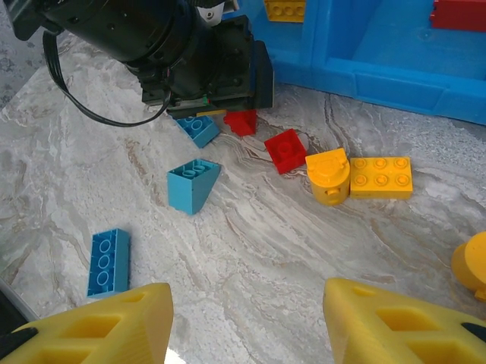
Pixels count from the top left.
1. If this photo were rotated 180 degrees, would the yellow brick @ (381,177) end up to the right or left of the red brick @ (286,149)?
left
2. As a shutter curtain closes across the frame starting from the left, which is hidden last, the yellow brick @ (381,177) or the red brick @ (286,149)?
the yellow brick
